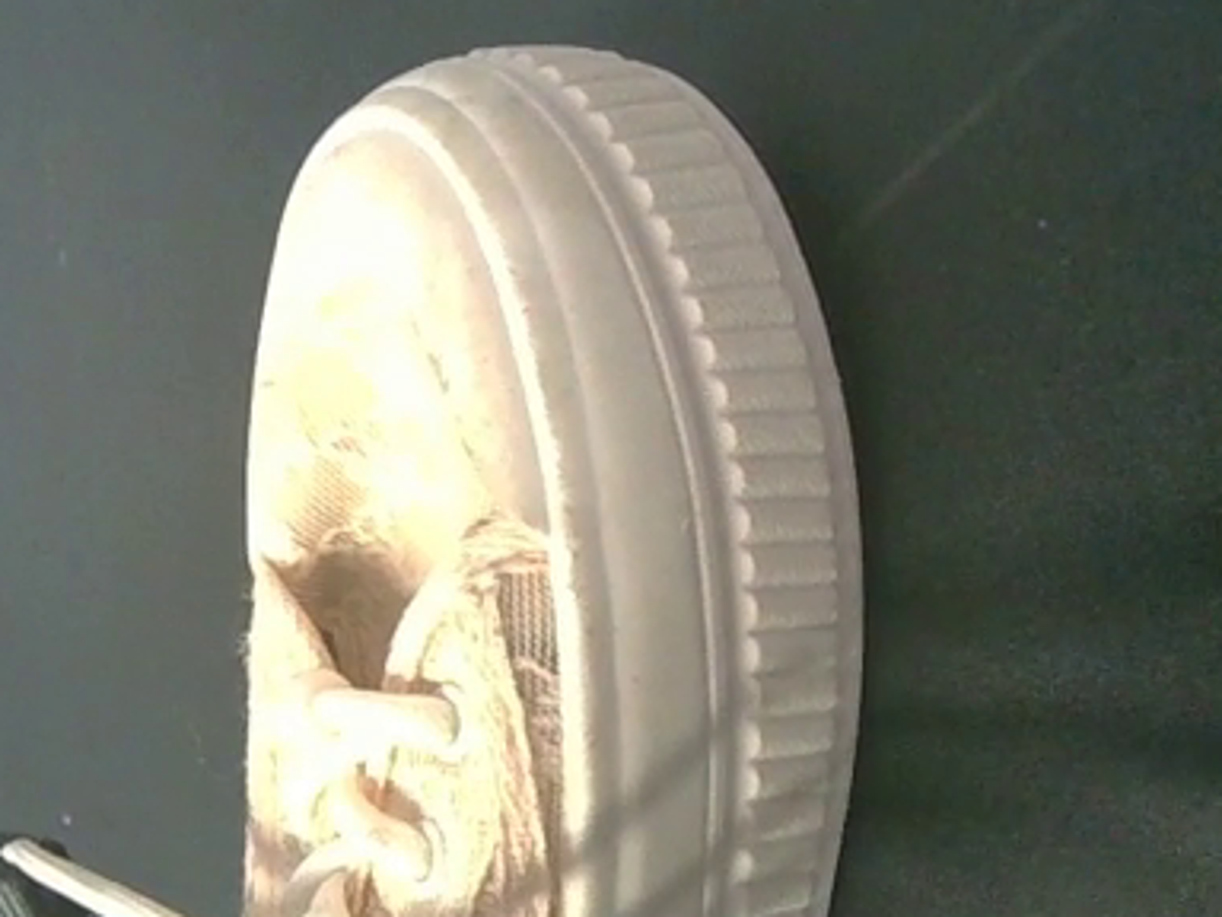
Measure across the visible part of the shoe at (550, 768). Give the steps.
Actual size ~ 8.9 cm
Endpoints: (249, 639), (828, 888)
Size in pixels = sqrt((828 - 249)**2 + (888 - 639)**2) = 630 px
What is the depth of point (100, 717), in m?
0.41
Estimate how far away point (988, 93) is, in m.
0.14
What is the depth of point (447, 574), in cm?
13.8
